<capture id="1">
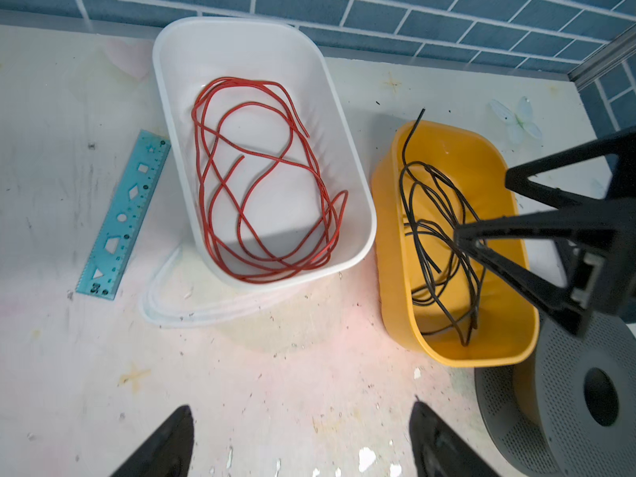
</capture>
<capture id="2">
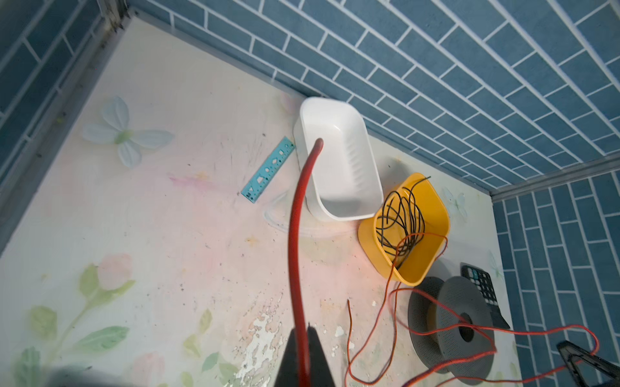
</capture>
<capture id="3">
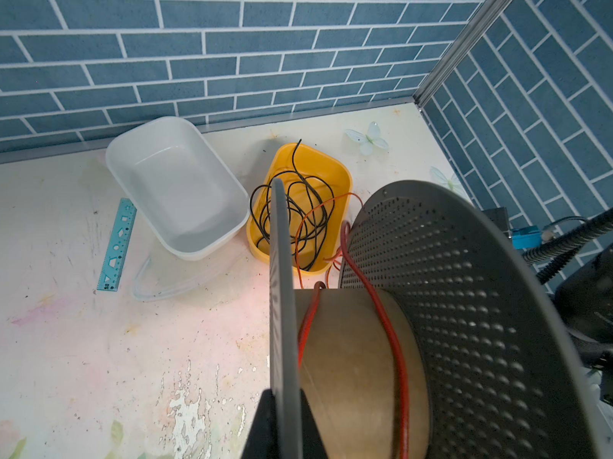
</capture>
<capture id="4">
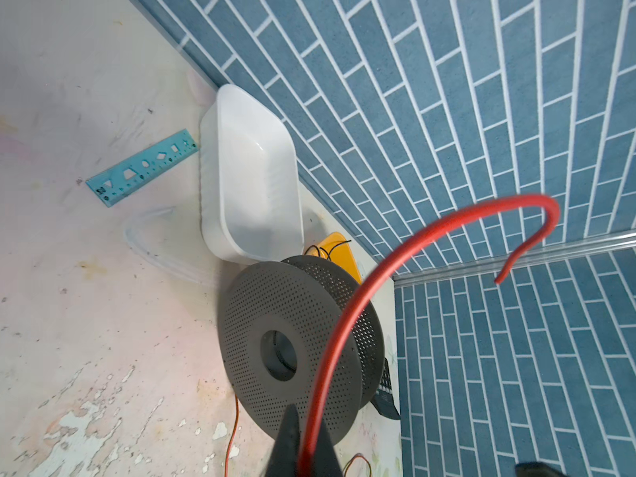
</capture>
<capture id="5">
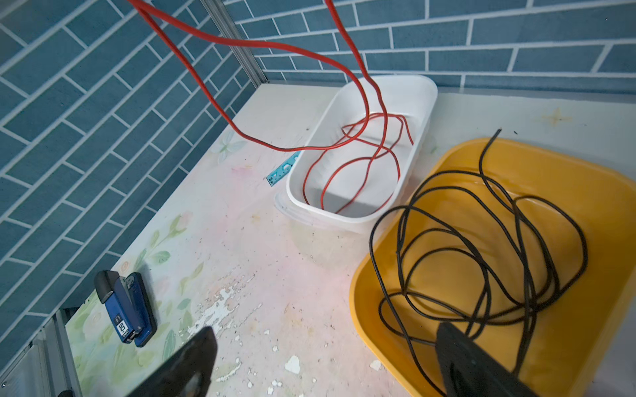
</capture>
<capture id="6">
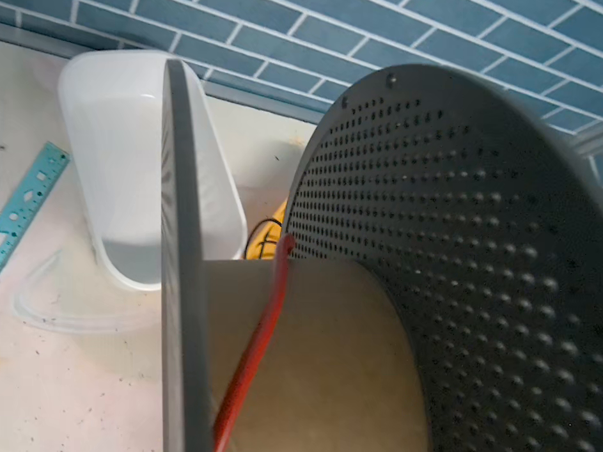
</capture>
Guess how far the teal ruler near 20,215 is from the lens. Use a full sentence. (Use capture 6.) Looking through the camera, the teal ruler near 20,215 is about 38.3 cm away.
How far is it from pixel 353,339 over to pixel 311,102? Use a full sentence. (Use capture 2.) The straight-line distance between pixel 353,339 and pixel 311,102 is 45.1 cm.
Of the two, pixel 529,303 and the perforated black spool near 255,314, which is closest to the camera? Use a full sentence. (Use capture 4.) Looking at pixel 529,303 and the perforated black spool near 255,314, what sits nearer the lens is the perforated black spool near 255,314.
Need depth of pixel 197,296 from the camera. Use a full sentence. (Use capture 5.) From the lens, pixel 197,296 is about 37.6 cm away.
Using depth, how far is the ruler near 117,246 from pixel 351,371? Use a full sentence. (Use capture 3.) A string stretched from the ruler near 117,246 to pixel 351,371 would measure 47.1 cm.
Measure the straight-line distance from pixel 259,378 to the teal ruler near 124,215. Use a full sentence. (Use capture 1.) From pixel 259,378 to the teal ruler near 124,215 it is 19.4 cm.
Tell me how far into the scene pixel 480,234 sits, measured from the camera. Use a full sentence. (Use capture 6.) Pixel 480,234 appears at a camera distance of 10.0 cm.
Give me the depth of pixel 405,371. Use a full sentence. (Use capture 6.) The picture puts pixel 405,371 at a depth of 11.5 cm.
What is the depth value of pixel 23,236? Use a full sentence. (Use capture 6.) The depth of pixel 23,236 is 37.9 cm.
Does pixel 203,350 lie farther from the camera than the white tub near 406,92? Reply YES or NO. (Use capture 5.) NO
